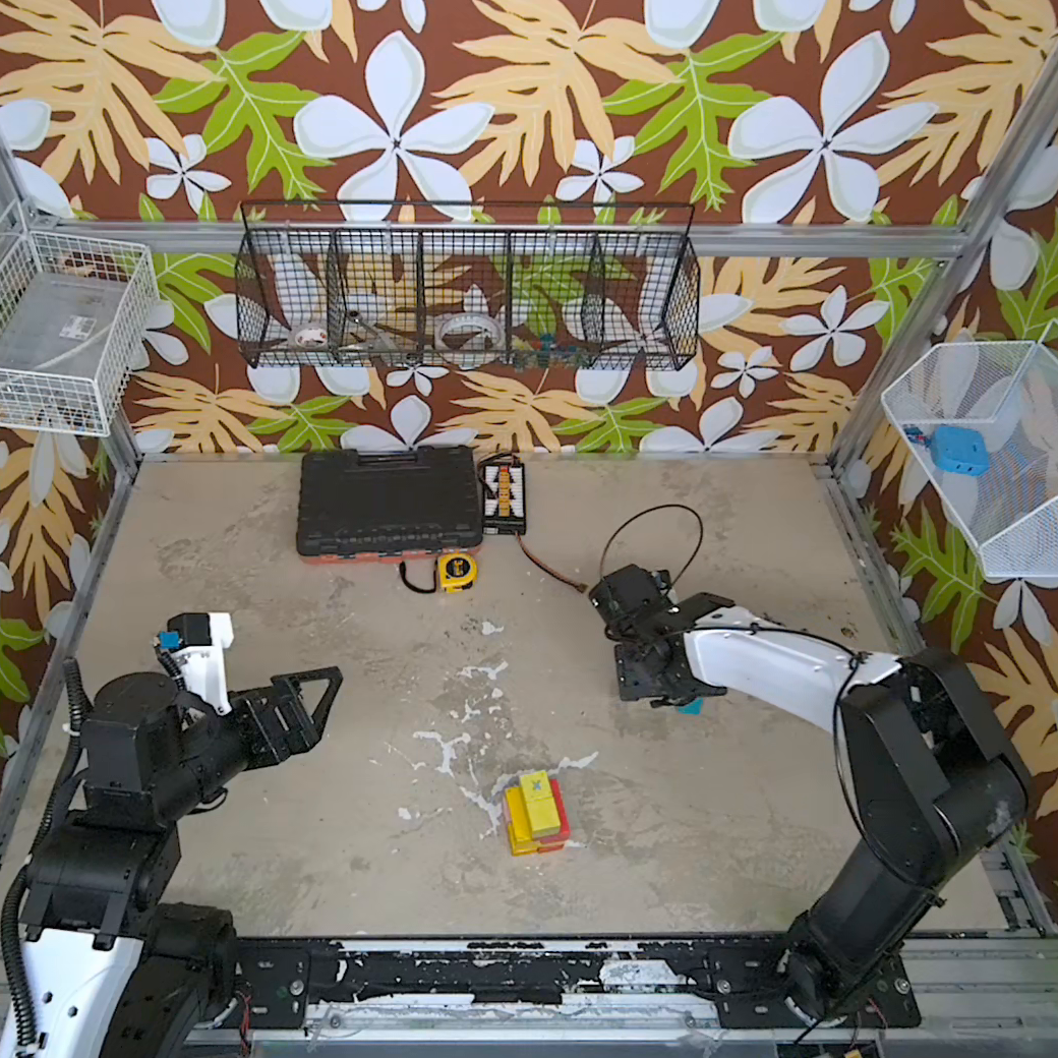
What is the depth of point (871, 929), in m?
0.587
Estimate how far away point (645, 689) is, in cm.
85.5
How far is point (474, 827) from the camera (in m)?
0.860
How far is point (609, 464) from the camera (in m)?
1.236
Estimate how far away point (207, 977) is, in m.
0.647
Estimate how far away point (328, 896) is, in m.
0.816
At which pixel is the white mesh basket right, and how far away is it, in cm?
(1013, 445), 88.3 cm
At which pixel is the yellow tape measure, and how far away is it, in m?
(458, 570), 1.058 m
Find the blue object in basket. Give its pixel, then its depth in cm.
(955, 450), 87.0 cm
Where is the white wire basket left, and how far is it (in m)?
(54, 325), 0.879 m
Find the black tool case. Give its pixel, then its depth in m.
(391, 502), 1.133 m
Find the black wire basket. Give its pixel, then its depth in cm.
(576, 285), 98.2 cm
